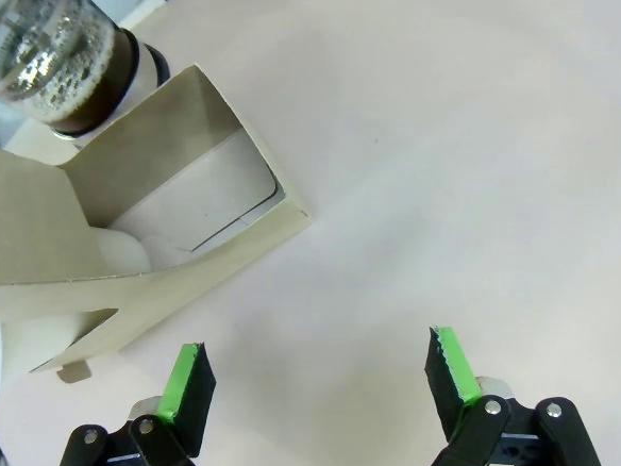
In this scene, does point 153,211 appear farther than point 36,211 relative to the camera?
Yes

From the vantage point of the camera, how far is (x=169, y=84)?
17.1 cm

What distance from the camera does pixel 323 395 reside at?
234 millimetres

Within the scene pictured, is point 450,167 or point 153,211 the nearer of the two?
point 450,167

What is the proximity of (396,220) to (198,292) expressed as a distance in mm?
134

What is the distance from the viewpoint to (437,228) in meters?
0.234

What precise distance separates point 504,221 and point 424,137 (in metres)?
0.076

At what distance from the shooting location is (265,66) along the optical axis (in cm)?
26.4

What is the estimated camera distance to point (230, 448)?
239 millimetres

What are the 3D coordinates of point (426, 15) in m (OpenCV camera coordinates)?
(0.087, -0.164, 0.249)

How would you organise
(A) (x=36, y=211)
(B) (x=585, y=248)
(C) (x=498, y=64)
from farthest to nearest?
(C) (x=498, y=64) > (B) (x=585, y=248) > (A) (x=36, y=211)

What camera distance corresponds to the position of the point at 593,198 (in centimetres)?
21.8

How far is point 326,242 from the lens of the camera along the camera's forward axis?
24.4 cm

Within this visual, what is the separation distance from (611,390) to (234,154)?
324 millimetres

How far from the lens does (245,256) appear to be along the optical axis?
22.6 centimetres

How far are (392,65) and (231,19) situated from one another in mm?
134

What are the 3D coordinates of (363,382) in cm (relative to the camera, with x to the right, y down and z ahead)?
(3.4, 9.5, 23.2)
